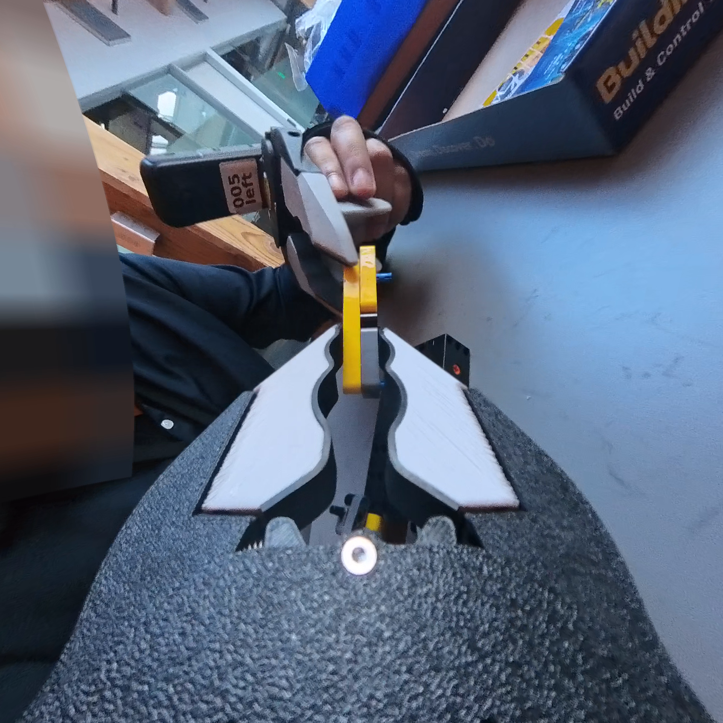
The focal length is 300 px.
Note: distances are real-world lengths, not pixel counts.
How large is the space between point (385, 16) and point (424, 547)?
701mm

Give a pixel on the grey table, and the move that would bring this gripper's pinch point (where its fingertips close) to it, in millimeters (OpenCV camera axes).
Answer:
(567, 313), offset (105, -11, 2)

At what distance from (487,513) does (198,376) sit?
37.7cm

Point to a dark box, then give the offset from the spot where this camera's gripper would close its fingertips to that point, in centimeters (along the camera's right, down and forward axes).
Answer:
[586,101], offset (11.2, -11.4, -0.3)

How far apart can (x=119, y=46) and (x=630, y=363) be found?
192.30 inches

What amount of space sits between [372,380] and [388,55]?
63.9cm

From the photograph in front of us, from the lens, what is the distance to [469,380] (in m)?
0.188

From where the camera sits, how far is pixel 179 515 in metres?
0.061

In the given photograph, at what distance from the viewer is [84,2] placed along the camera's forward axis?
2898 mm

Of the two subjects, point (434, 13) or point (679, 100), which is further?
point (434, 13)

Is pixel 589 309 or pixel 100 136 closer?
pixel 589 309

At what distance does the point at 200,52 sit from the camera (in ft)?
12.344

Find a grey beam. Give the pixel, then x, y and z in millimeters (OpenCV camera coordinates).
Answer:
[369, 363], at (3, 1, 132)

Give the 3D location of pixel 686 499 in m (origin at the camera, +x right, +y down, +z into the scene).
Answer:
(0.103, 0.044, 0.096)

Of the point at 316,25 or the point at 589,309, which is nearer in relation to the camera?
the point at 589,309

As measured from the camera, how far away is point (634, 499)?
10.6 cm

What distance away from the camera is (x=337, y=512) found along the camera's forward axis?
0.179 meters

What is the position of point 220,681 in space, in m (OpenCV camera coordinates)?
(-0.018, 0.041, 0.039)

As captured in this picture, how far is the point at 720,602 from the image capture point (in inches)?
3.28

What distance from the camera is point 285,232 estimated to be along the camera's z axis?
9.15 inches

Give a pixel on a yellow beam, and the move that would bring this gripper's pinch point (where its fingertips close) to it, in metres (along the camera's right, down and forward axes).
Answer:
(351, 344), offset (-0.004, 0.006, -0.017)
